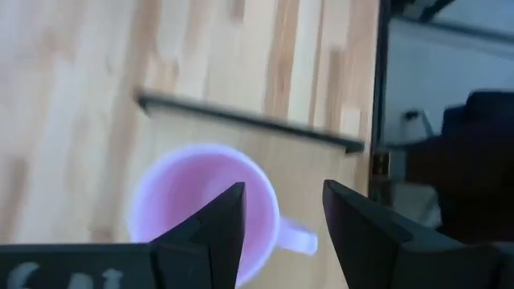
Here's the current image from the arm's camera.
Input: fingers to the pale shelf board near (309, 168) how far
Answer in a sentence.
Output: The distance separating the pale shelf board near (309, 168) from the fingertips is 30.4 centimeters.
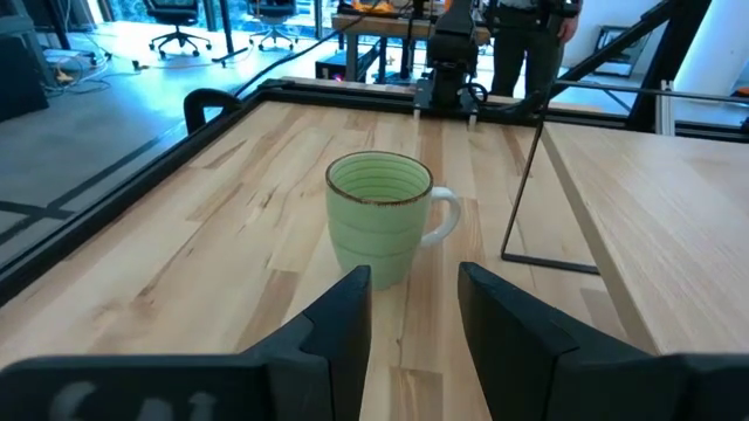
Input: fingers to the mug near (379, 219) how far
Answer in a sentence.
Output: The distance separating the mug near (379, 219) from the fingertips is 17.6 centimeters.
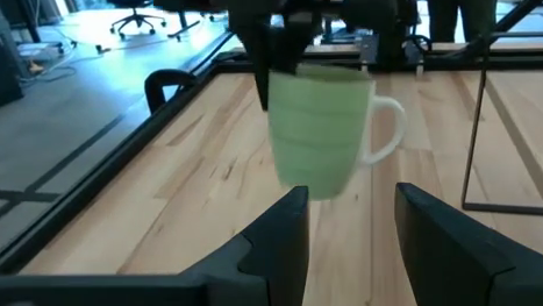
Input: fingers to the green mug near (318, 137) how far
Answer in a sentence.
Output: The distance separating the green mug near (318, 137) from the fingertips is 18.0 centimeters.
